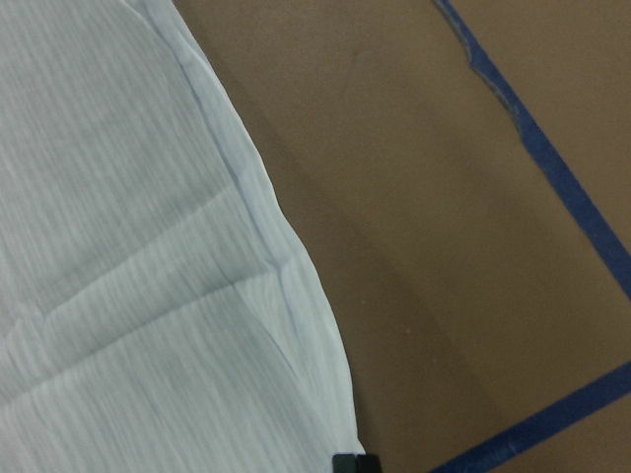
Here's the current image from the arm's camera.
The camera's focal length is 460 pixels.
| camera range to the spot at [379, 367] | 19.0 cm |
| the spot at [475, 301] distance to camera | 18.8 cm |
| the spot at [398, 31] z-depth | 21.0 cm |
